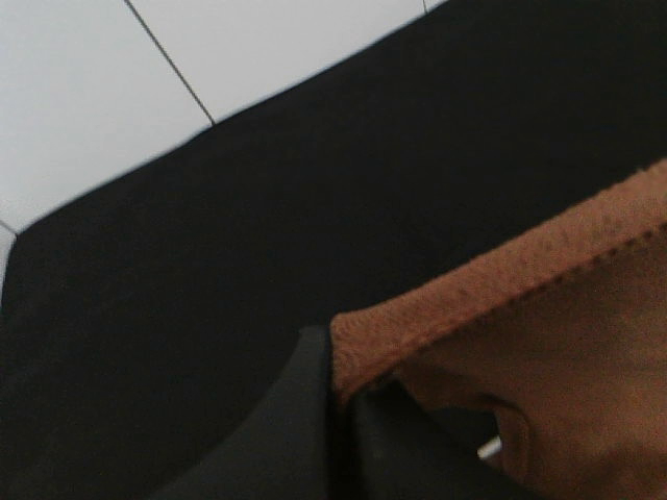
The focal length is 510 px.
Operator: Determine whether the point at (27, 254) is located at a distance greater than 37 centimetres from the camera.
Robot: yep
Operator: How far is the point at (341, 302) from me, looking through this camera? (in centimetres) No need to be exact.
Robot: about 53 centimetres
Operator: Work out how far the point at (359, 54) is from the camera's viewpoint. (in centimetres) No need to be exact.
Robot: about 79 centimetres
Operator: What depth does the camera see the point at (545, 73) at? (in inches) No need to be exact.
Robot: about 25 inches
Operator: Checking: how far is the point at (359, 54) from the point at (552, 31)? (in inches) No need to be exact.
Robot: about 11 inches
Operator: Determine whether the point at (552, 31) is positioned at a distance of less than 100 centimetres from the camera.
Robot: yep
